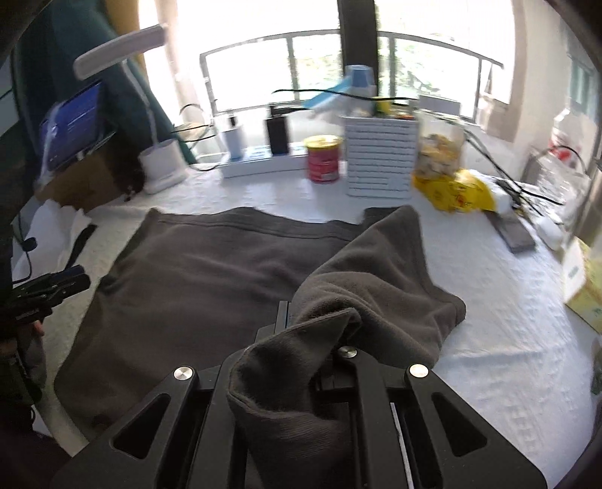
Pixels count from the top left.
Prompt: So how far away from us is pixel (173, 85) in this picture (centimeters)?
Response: Approx. 137.0 centimeters.

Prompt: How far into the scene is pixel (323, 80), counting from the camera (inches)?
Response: Approx. 58.1 inches.

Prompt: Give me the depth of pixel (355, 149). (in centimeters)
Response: Approx. 26.4 centimeters.

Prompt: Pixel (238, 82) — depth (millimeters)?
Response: Approx. 1550 millimeters.

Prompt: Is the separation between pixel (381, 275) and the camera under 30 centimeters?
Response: Yep.

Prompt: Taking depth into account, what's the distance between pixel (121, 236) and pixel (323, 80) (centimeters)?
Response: Approx. 179.4 centimeters.

